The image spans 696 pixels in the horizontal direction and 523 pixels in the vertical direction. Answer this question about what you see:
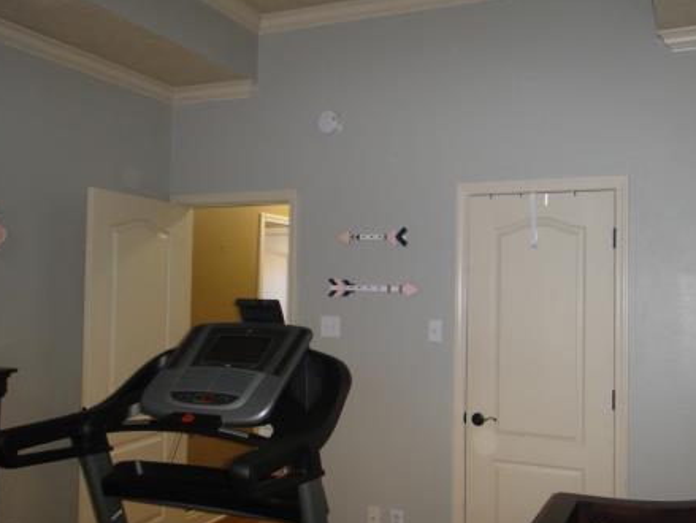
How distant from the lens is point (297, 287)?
3561mm

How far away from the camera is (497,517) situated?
3.00 m

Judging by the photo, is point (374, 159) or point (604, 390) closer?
point (604, 390)

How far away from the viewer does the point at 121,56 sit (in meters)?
3.43

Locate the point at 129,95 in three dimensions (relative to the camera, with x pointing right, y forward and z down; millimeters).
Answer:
(-1240, 3757, -946)

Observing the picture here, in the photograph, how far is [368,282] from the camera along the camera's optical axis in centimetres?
336

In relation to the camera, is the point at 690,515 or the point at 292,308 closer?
the point at 690,515

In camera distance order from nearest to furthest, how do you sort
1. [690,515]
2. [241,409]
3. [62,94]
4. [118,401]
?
1. [690,515]
2. [241,409]
3. [118,401]
4. [62,94]

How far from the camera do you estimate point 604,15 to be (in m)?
2.88

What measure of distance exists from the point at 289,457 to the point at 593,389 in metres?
1.69

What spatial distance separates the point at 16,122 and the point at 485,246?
233 centimetres

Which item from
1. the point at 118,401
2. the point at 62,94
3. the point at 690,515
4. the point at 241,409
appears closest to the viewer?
the point at 690,515

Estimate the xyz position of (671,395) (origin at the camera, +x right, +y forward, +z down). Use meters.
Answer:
(1.45, 2.67, 0.60)

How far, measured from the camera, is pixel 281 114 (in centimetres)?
369

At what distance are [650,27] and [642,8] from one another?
0.10 meters

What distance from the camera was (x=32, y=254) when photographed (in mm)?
3237

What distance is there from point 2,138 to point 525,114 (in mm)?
2470

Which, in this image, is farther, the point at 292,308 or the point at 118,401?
the point at 292,308

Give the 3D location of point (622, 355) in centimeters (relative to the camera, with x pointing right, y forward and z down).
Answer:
(126, 275, 43)

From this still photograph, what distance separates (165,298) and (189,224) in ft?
1.62

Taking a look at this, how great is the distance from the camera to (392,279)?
330 centimetres

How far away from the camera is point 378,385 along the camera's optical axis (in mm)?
3306

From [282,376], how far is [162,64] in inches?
89.3
